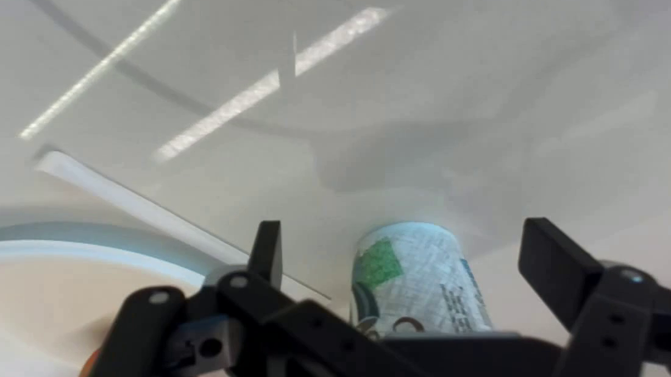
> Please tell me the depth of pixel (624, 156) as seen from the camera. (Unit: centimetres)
That's 21.0cm.
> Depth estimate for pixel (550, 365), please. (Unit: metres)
Depth: 0.089m.
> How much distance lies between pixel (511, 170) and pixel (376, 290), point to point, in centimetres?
Just about 8.5cm.
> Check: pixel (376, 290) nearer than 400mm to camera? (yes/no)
Yes.
